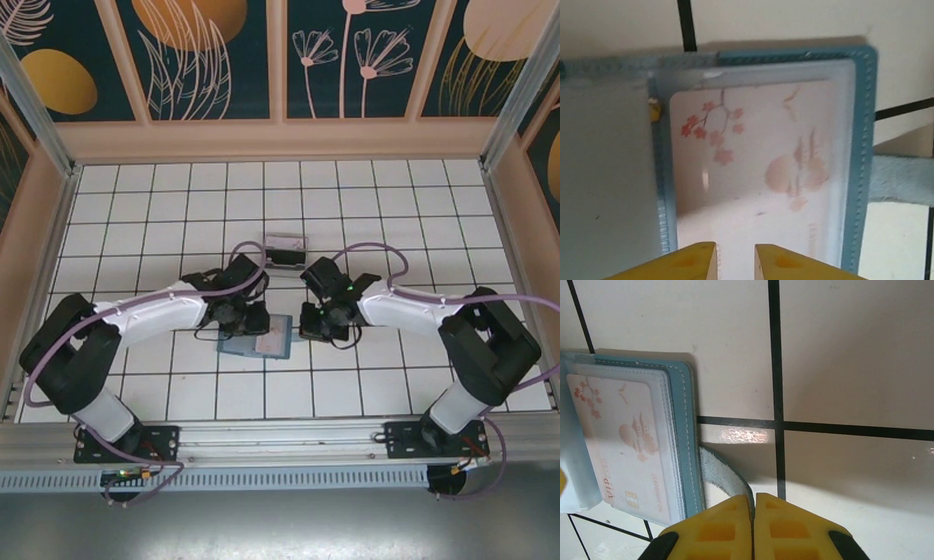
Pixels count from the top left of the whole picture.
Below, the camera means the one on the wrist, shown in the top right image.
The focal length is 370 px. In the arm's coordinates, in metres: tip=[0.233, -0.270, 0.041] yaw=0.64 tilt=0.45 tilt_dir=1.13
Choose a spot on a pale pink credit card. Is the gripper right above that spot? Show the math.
Pale pink credit card: at (760, 162)
Going straight down, the gripper lands at: (706, 218)
Gap right in the picture ≈ 0.018 m
Gap up in the picture ≈ 0.016 m
Picture right, in the arm's axes = (cos(yaw), sin(yaw)) = (cos(0.64), sin(0.64)) = (0.802, 0.597)
Picture up, in the arm's axes = (-sin(yaw), cos(yaw)) = (-0.597, 0.802)
Move = gap right · picture right + gap up · picture up = 0.018 · (0.802, 0.597) + 0.016 · (-0.597, 0.802) = (0.005, 0.024) m
Goal = tip + move = (0.233, -0.270) + (0.005, 0.024) = (0.238, -0.246) m
Distance to move = √(0.005² + 0.024²) = 0.025 m
Lined up (within 0.02 m)? 0.025 ≥ 0.02, so no
